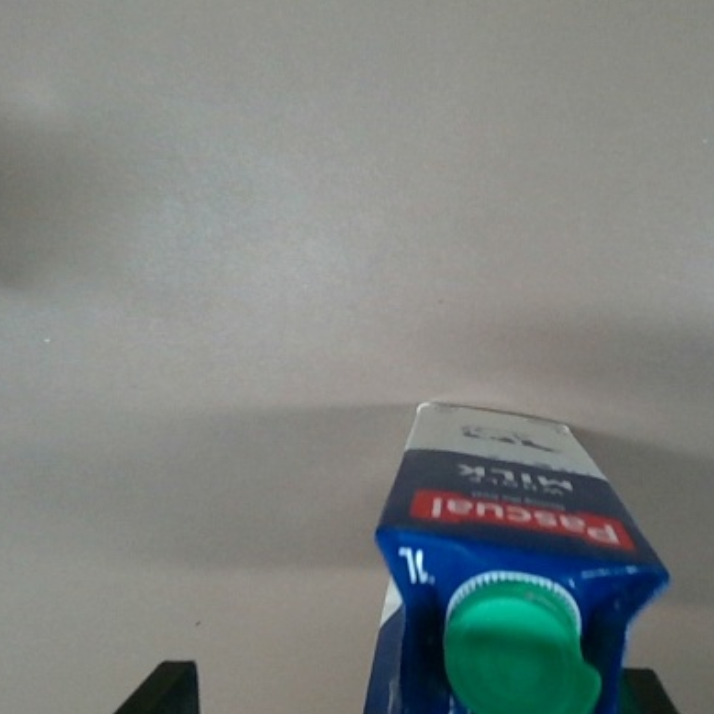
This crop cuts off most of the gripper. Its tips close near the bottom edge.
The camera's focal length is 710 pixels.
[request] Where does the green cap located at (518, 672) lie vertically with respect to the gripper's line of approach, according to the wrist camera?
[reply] 11 mm up.
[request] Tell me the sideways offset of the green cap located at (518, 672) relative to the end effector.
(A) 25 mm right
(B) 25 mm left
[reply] A
